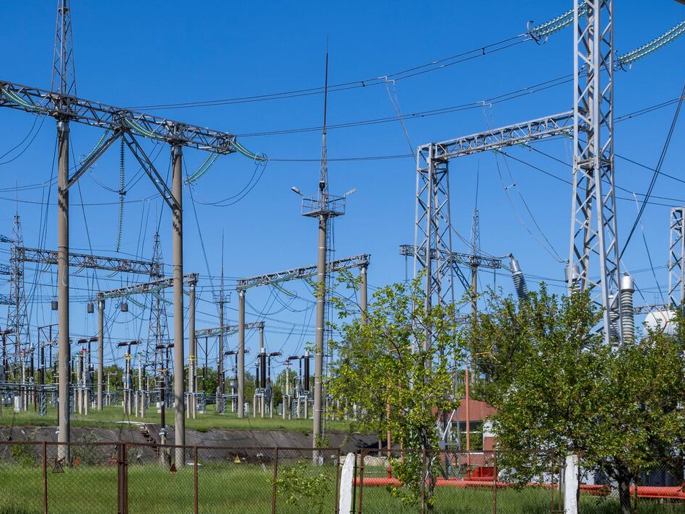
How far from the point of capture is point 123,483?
1711 centimetres

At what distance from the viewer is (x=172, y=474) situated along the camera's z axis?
96.3 feet

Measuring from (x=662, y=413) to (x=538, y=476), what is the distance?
4.70m

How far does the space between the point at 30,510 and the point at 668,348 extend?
40.4 ft

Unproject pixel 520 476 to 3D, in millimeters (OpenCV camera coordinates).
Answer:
(3423, 4232, 22316)

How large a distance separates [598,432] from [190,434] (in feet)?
98.1

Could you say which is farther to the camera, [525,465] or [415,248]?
[415,248]

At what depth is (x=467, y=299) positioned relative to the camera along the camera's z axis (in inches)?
933

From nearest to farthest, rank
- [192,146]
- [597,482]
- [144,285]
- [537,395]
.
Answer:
[537,395], [597,482], [192,146], [144,285]

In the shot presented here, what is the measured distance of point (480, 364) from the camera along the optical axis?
31.0 meters

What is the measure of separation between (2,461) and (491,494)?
14656 millimetres

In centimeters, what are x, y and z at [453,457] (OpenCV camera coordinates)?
(402, 727, 4174)

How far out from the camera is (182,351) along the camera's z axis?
1320 inches

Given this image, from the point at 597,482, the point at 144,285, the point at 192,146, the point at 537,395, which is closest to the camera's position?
the point at 537,395

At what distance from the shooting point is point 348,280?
80.6ft

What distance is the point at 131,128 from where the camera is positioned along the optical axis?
32694mm

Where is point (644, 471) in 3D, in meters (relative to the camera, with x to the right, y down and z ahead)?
(5.85, 4.15, 22.53)

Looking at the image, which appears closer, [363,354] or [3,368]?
[363,354]

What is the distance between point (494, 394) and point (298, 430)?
31.9 meters

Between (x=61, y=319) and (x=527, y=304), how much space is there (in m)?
12.2

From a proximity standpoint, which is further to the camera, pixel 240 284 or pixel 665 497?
pixel 240 284

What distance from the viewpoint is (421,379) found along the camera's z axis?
22.1 metres

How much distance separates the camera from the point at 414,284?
75.4 ft
